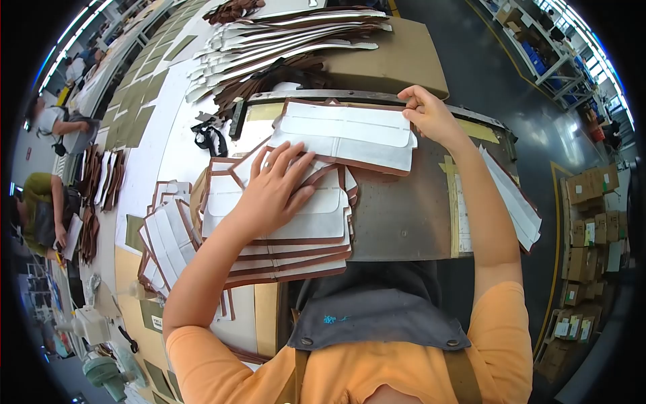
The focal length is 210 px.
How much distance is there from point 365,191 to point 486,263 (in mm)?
231

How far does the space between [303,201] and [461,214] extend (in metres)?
0.28

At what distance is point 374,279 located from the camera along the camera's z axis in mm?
471

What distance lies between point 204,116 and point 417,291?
76.8 centimetres

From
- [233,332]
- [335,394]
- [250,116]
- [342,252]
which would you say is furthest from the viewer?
[233,332]

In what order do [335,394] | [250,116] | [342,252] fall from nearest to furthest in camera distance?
1. [335,394]
2. [342,252]
3. [250,116]

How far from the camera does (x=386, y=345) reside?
0.20m

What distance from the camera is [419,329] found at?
0.19 meters

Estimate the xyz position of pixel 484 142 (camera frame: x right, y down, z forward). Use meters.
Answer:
(0.342, -0.146, 0.338)

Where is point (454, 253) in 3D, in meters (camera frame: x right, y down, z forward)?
(0.223, 0.076, 0.308)

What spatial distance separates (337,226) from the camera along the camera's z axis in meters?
0.30

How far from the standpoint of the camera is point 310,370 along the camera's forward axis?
172 mm

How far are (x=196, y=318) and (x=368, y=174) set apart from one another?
34.0 cm

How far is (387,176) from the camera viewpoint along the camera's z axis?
1.068 feet

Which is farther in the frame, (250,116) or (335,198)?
(250,116)

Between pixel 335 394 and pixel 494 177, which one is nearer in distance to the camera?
pixel 335 394

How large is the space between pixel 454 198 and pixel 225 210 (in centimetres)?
39.3

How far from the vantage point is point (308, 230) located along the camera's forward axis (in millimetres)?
304

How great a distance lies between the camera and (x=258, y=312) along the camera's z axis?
42.0 centimetres

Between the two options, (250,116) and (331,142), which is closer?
(331,142)

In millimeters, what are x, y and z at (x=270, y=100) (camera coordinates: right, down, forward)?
(-112, -213, 357)

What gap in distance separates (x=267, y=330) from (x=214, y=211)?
308 mm

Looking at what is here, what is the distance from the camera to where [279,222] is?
0.27 metres
